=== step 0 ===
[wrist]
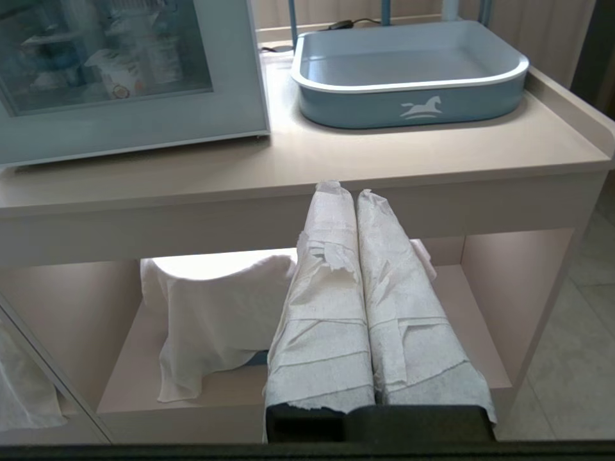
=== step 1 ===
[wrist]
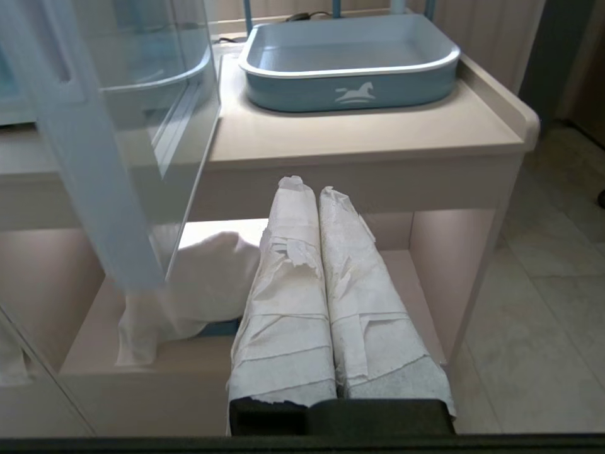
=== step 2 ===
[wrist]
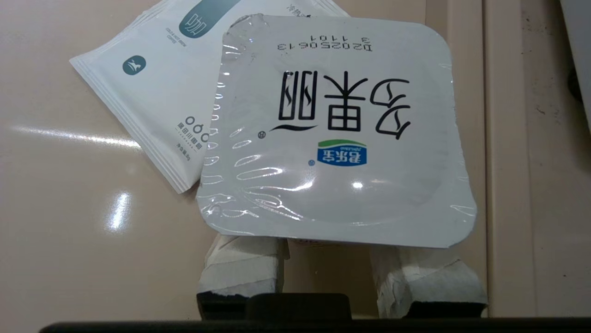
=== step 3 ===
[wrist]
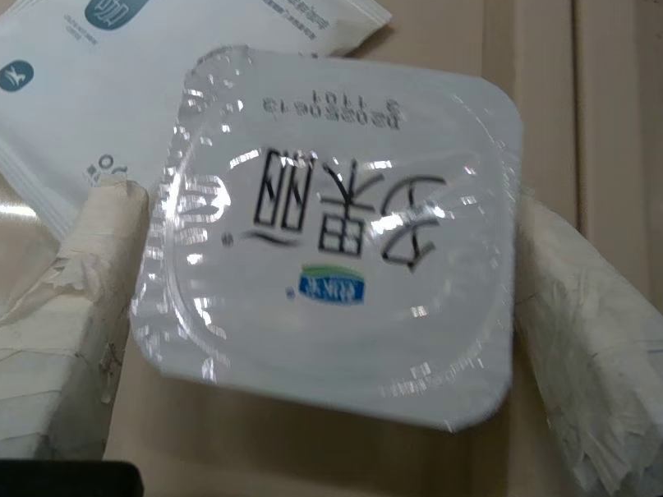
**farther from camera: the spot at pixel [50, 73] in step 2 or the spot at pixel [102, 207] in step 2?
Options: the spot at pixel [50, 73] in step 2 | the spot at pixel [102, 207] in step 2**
the spot at pixel [50, 73] in step 2

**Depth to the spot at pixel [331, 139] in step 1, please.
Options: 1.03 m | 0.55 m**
0.55 m

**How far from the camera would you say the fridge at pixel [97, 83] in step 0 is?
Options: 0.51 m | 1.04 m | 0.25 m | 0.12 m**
0.51 m

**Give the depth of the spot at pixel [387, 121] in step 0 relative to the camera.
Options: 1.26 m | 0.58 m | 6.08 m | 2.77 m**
0.58 m

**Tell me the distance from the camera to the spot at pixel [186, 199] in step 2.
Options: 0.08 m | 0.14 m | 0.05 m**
0.14 m

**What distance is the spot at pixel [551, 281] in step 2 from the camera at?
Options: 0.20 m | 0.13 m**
0.13 m

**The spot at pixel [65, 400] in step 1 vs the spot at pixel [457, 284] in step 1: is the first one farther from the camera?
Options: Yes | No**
Yes

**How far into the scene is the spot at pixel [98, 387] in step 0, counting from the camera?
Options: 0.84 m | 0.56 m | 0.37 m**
0.84 m

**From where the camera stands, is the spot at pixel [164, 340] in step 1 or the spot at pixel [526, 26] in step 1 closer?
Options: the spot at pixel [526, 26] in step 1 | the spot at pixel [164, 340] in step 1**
the spot at pixel [164, 340] in step 1

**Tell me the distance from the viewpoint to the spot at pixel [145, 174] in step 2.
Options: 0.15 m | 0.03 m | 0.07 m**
0.15 m

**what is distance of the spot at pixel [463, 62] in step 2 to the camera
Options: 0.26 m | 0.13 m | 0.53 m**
0.13 m

